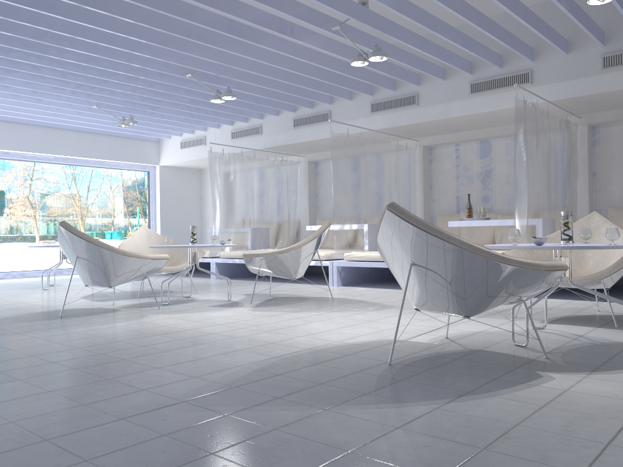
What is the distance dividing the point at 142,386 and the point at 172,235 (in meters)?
8.84

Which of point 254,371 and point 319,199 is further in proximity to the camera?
point 319,199

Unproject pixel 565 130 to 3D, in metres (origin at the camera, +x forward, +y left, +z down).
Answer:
(6.18, -2.81, -1.14)

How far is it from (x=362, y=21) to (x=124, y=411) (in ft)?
13.0

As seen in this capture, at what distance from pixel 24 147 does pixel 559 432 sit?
29.7 feet

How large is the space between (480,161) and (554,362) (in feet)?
18.1

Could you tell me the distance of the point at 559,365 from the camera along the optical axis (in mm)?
2537

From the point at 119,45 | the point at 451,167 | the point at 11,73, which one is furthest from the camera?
the point at 451,167

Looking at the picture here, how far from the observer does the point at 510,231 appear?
3.09m

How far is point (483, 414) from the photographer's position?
6.11 ft

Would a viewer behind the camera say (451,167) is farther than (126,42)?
Yes

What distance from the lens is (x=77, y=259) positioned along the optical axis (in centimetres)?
452

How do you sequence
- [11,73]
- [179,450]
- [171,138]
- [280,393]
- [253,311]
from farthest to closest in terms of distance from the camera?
[171,138]
[11,73]
[253,311]
[280,393]
[179,450]

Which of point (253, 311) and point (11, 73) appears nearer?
point (253, 311)

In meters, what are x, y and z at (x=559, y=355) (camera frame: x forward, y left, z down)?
(2.75, -1.21, 0.60)

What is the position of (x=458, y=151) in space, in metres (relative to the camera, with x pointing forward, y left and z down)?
(7.94, -2.09, -1.16)

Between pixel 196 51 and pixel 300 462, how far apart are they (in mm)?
4989

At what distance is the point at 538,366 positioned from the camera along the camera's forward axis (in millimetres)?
2518

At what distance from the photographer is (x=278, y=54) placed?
608 cm

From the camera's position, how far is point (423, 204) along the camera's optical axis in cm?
809

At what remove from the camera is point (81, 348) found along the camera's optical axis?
3091mm

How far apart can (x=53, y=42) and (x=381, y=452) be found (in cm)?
516

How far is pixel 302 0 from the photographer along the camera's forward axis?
5853 millimetres
